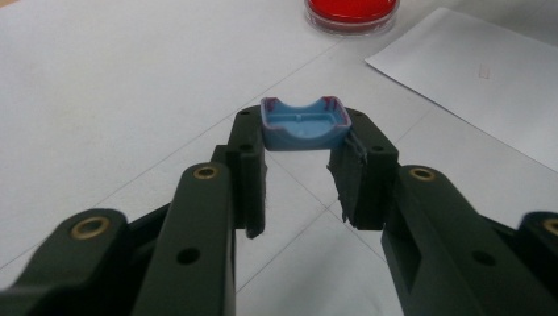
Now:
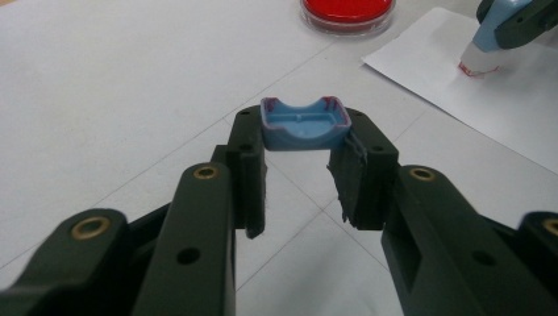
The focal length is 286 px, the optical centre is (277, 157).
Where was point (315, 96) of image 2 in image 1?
[316, 96]
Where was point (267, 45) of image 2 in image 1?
[272, 44]
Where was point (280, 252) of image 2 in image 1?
[285, 249]
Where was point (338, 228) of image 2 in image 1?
[343, 226]
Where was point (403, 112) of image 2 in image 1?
[407, 112]
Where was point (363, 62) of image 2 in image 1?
[366, 62]
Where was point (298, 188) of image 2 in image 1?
[302, 187]
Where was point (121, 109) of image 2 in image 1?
[127, 108]
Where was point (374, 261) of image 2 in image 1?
[378, 259]
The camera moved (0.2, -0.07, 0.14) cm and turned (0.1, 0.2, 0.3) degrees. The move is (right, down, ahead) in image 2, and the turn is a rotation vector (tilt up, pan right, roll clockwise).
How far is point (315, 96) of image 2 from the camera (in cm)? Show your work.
Match in image 1: (316, 96)
Lens distortion: small
Corrected for the turn = (316, 96) rotated by (-0.1, -0.2, -0.3) degrees = (315, 96)
Parallax in x = 315 - 315 = 0 px, too small to triangulate
Estimated depth: about 19.9 cm
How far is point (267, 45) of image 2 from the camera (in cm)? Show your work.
Match in image 1: (272, 44)
Lens distortion: small
Corrected for the turn = (272, 44) rotated by (-0.1, -0.2, -0.3) degrees = (270, 45)
Parallax in x = 270 - 267 = 3 px, too small to triangulate
Estimated depth: about 23.3 cm
